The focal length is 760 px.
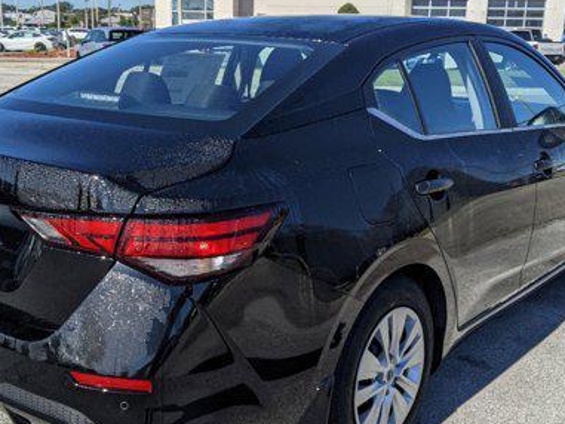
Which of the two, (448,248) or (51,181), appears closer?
(51,181)

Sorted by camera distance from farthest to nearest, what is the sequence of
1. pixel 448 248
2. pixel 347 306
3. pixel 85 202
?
1. pixel 448 248
2. pixel 347 306
3. pixel 85 202

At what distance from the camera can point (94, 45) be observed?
2357cm

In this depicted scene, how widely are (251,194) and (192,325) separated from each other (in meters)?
0.41

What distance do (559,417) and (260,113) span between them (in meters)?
1.94

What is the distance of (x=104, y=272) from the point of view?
6.90 ft

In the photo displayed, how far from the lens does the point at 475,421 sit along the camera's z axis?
325cm

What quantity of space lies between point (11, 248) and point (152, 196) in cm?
52

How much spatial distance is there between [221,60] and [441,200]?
105cm

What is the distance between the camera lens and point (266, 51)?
10.1 feet

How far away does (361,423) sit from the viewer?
2.74 meters

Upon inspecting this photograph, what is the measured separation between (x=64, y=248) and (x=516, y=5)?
187 feet

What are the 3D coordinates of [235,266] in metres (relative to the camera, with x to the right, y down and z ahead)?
(-0.13, 0.15, 2.15)

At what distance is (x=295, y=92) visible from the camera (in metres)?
2.64

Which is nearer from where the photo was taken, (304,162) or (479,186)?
(304,162)

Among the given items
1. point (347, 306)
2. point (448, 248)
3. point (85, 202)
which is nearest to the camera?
point (85, 202)

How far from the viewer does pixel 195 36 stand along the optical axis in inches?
137

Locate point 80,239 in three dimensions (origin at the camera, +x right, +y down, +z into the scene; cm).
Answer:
(-56, 8, 212)

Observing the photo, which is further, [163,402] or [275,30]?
[275,30]

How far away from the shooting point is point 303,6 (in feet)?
188

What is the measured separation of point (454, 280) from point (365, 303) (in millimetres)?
669

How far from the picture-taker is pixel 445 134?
10.4 feet

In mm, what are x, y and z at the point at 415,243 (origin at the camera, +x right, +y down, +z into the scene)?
(483, 116, 2787)
